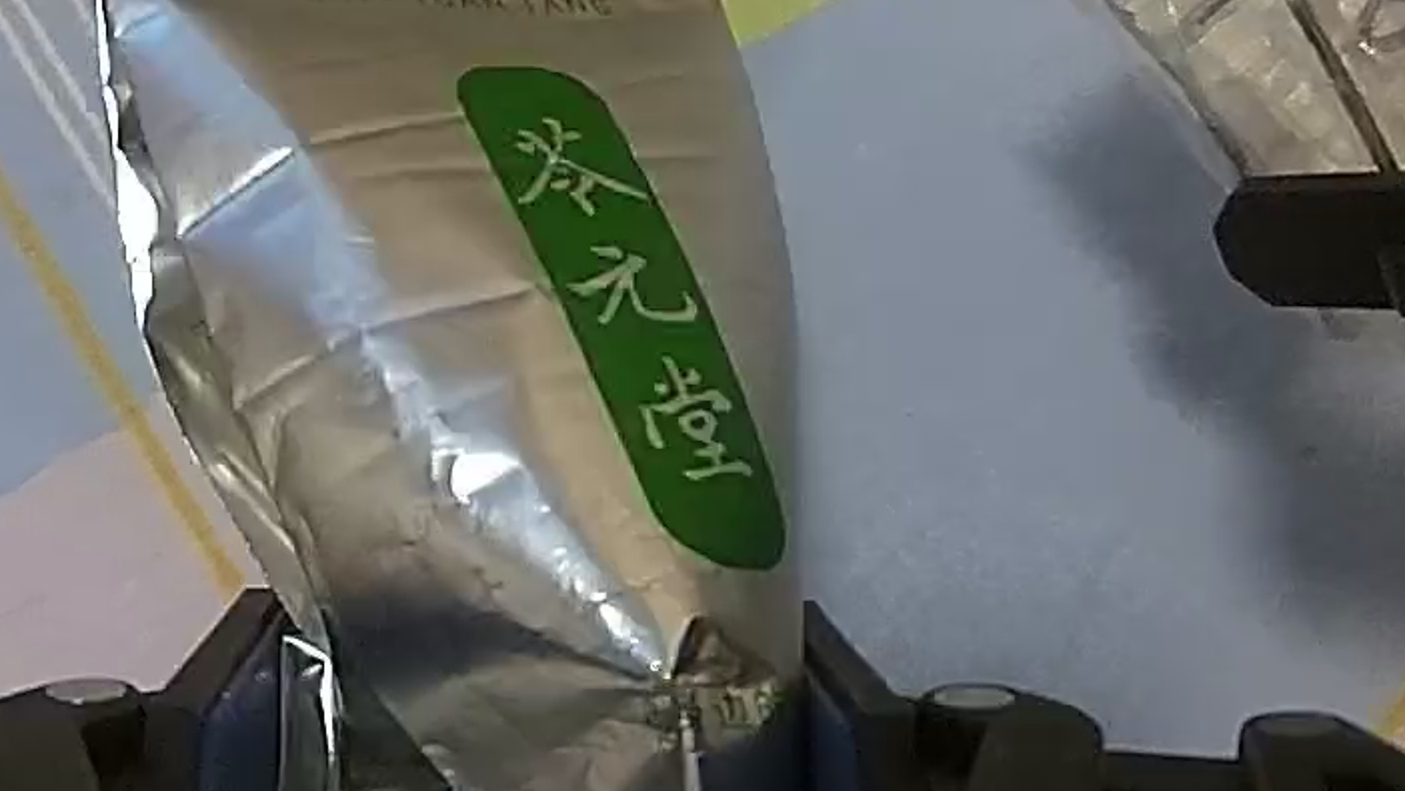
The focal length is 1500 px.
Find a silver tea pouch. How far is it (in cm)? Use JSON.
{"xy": [449, 207], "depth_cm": 14.1}
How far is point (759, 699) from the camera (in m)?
0.120
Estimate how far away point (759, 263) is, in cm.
15.2
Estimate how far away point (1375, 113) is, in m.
0.178
